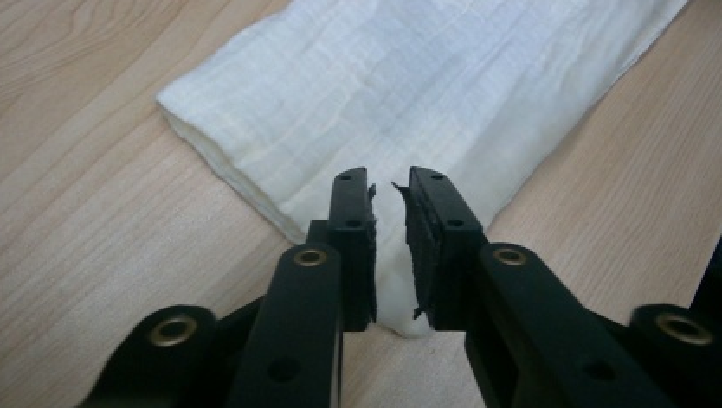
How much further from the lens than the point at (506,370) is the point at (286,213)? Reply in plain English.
by 3.1 inches
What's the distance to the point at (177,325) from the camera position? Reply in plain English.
About 2.4 inches.
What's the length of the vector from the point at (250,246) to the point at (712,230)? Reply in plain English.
approx 7.9 inches
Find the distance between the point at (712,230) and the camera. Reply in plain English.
About 6.6 inches from the camera.
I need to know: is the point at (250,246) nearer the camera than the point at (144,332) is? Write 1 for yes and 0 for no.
0
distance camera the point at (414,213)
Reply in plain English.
It's about 4.1 inches away.
